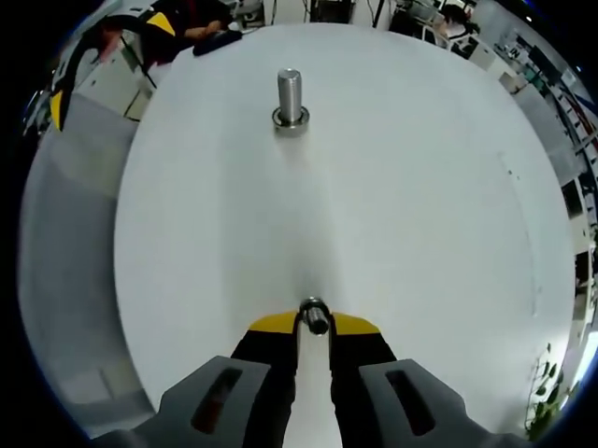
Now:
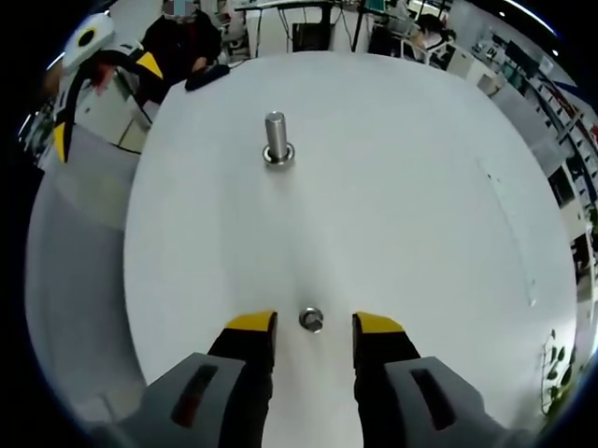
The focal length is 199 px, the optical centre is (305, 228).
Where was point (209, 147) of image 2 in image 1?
[213, 110]
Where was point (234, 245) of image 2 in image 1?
[231, 220]
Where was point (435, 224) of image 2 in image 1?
[458, 217]
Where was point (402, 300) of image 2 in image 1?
[416, 298]
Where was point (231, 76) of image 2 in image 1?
[244, 41]
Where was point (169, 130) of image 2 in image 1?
[172, 94]
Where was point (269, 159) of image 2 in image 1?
[279, 122]
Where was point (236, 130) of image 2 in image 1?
[245, 93]
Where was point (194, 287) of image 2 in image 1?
[184, 266]
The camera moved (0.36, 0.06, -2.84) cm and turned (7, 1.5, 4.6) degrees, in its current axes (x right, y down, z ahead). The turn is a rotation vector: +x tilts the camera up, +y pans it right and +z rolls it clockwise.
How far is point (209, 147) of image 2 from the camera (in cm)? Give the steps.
Same point in image 1: (213, 110)
Lens distortion: too large to triangulate
Depth by eye: about 23.3 cm
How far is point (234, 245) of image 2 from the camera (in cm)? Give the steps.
Same point in image 1: (231, 220)
Lens distortion: small
Corrected for the turn = (231, 220) rotated by (-7, -1.5, -4.6) degrees = (225, 251)
Parallax in x = 225 - 234 = -9 px, too small to triangulate
Depth by eye: about 18.5 cm
